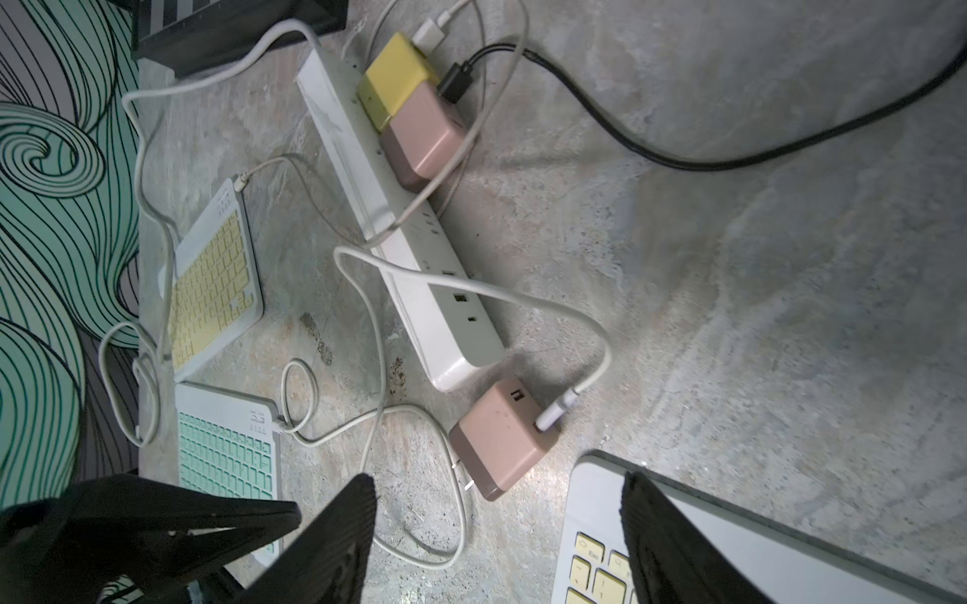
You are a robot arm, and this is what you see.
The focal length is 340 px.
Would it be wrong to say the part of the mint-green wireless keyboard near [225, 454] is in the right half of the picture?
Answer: yes
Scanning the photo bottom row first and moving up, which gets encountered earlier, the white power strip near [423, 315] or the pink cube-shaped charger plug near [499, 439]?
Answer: the pink cube-shaped charger plug
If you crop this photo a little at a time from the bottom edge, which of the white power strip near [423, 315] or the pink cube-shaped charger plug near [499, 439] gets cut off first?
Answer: the pink cube-shaped charger plug
